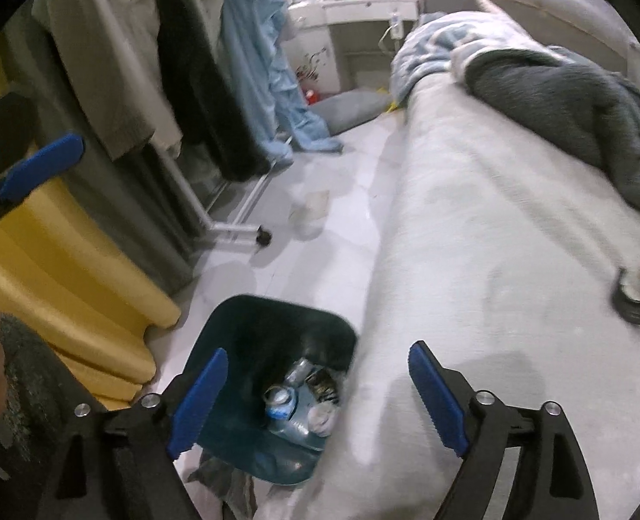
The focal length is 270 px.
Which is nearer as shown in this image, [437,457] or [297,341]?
[437,457]

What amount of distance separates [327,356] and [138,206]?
586mm

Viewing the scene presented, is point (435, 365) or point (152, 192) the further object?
point (152, 192)

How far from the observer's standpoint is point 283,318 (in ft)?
1.244

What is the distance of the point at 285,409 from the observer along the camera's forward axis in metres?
0.497

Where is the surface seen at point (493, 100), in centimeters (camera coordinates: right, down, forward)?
(24.9, -23.3, 27.1)

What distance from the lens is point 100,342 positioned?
1.472ft

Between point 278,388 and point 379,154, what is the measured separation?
0.920 metres

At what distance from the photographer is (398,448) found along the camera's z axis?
106mm

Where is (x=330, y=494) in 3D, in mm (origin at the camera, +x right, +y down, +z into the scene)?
(6, 132, 106)

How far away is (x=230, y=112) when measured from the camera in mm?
432

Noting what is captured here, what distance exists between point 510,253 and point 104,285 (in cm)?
76.2

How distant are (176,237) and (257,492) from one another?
768 mm

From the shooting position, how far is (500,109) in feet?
0.875

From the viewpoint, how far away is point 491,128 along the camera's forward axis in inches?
9.93

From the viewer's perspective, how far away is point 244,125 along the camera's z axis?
46.0 centimetres

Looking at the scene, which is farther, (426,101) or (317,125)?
(317,125)

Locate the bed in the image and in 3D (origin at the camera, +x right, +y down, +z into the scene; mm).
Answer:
[469, 223], at (114, -29, 178)
